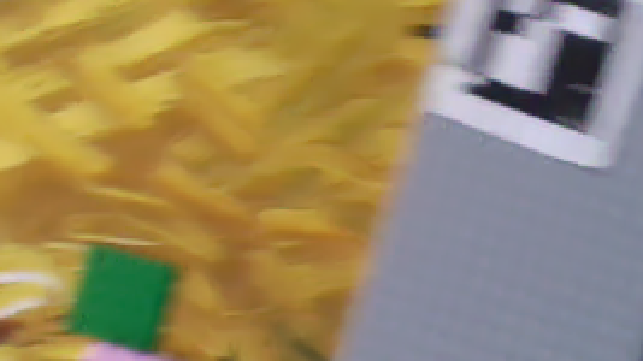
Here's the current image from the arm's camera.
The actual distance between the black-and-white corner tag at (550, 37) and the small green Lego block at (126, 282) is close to 172 mm.
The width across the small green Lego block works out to 30 mm.
